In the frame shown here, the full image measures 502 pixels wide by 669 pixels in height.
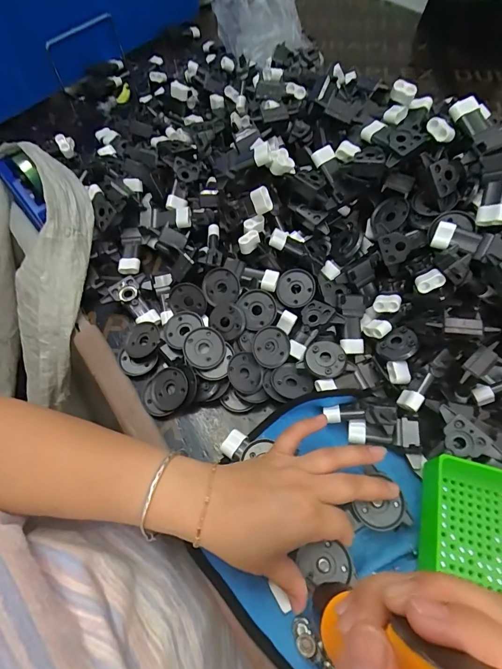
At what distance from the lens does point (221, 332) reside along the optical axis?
0.380m

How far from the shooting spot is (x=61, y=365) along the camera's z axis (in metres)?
0.435

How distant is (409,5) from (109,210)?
29.47 inches

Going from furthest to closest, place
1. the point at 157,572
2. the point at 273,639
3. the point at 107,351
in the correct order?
the point at 107,351, the point at 157,572, the point at 273,639

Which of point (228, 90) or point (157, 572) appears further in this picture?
point (228, 90)

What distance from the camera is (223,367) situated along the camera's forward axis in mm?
371

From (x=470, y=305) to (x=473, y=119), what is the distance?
0.188 meters

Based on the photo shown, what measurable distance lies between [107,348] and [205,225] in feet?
0.599

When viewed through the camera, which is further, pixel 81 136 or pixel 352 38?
pixel 352 38

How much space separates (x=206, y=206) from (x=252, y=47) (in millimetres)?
260

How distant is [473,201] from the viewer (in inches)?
13.98

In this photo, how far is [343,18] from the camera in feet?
2.564

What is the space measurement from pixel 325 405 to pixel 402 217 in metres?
0.215

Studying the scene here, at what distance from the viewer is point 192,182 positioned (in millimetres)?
454

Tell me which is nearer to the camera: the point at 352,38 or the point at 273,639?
the point at 273,639

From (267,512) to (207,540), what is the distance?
43 mm

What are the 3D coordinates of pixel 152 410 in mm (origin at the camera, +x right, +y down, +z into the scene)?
(-100, 77, 370)

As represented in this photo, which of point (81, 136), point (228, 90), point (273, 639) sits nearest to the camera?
point (273, 639)

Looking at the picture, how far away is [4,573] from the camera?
20.3 cm

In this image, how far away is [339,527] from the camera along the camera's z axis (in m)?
0.262

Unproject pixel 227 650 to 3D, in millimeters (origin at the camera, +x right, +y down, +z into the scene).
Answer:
(-21, 278, 320)

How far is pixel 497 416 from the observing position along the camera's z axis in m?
0.344

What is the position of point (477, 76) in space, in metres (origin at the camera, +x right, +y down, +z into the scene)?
(0.402, -0.457, 0.645)
